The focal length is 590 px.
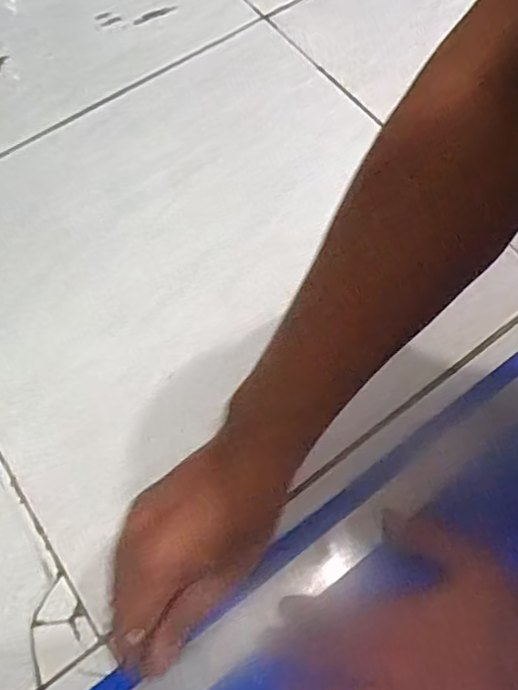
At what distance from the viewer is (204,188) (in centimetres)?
50.8

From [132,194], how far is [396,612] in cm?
38.3

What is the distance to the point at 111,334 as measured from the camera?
0.47m

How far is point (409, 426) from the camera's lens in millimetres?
402

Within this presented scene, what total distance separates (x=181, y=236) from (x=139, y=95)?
0.542 feet

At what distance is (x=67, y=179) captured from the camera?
0.53 meters

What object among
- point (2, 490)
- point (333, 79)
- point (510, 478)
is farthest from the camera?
point (333, 79)

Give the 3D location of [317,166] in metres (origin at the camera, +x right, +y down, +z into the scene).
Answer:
(0.055, -0.154, 0.502)

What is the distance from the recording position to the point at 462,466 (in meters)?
0.38

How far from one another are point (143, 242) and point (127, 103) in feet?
0.51

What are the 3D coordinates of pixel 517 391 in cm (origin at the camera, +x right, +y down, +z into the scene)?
(18.7, 3.3, 39.6)

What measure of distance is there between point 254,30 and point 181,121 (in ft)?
0.43

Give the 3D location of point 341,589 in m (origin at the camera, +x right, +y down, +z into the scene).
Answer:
(0.053, 0.150, 0.357)

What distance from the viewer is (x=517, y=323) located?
1.382ft

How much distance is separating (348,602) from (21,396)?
0.27 meters

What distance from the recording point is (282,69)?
0.56 metres

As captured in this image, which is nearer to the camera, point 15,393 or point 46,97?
point 15,393

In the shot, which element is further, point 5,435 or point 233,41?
point 233,41

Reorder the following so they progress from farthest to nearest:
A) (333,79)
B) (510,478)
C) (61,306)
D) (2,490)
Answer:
(333,79) > (61,306) > (2,490) > (510,478)

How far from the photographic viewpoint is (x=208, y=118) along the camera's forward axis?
0.54m

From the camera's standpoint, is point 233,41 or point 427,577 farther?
point 233,41

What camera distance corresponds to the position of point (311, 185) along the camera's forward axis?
0.50m

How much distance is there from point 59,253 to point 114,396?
0.14m
